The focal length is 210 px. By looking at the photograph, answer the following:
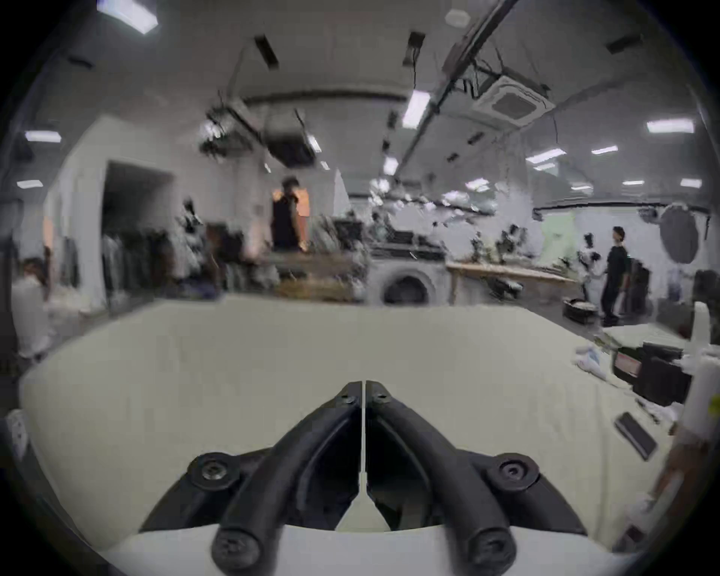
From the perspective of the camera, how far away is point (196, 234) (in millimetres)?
2930

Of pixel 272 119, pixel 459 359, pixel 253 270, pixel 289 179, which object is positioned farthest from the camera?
pixel 272 119

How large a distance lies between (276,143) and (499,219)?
6849 mm

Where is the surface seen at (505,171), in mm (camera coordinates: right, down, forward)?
(4599, -3724, 5107)

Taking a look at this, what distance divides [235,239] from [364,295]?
2.47 m

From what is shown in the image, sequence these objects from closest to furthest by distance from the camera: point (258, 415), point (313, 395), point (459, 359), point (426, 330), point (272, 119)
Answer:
point (258, 415) → point (313, 395) → point (459, 359) → point (426, 330) → point (272, 119)

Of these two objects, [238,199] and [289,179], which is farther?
[238,199]

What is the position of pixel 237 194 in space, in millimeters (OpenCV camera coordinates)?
(-3499, -2691, 5076)

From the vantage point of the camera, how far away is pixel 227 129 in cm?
361.7

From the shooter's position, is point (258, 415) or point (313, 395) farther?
point (313, 395)

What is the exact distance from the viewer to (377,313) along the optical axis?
927 millimetres

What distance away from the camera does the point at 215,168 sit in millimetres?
4319

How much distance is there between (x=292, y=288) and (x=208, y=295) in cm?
99.4

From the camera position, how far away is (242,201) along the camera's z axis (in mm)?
5136

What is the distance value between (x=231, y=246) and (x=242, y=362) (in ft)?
9.96

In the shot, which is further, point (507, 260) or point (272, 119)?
point (272, 119)

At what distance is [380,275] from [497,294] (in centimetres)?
348.5

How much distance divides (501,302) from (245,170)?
7229 mm

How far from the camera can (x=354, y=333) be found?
2.314 feet

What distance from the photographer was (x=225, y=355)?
1.535ft

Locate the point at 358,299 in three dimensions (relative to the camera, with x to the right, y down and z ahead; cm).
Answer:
(-1.6, 8.9, 181.5)

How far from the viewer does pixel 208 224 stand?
161.06 inches

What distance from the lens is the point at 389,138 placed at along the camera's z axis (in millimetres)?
7117
